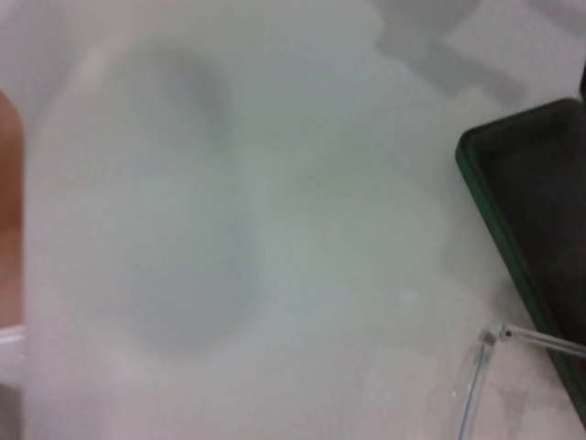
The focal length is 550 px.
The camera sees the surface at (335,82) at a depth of 30.9 centimeters.
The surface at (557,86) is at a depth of 29.9 centimeters.
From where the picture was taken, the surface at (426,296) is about 26.7 centimeters away.
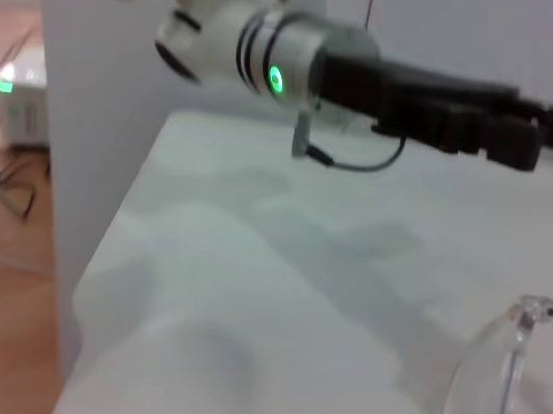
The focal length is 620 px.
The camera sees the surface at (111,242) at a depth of 52.3 centimeters.
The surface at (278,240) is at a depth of 57.0 centimeters.
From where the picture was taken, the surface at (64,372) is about 109.9 centimeters away.
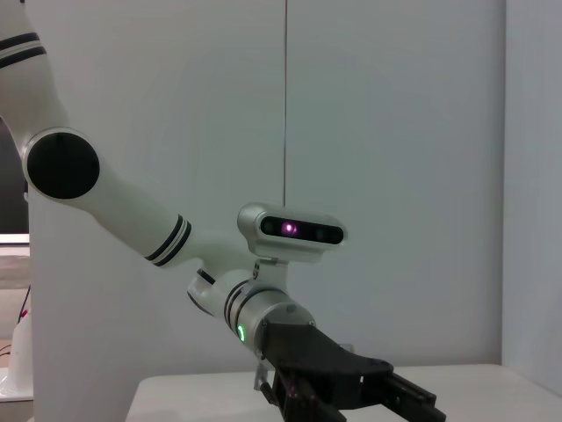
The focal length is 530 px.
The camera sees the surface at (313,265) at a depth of 86.7 centimeters.
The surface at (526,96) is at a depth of 81.5 centimeters.
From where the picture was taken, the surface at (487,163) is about 88.2 centimeters away.
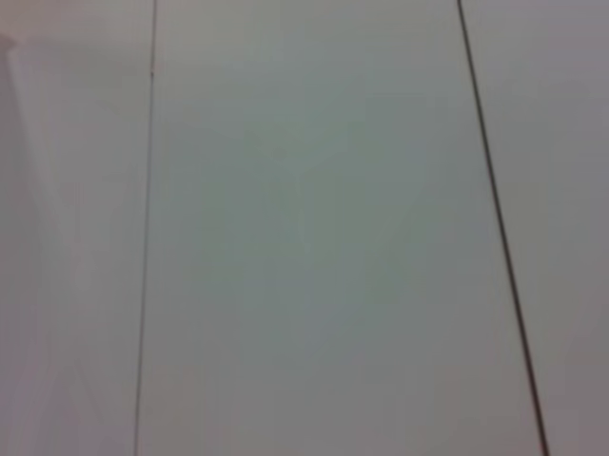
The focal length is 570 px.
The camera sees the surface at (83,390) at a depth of 66.3 centimeters.
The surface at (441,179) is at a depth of 45.2 centimeters.
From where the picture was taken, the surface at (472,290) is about 41.6 centimeters away.
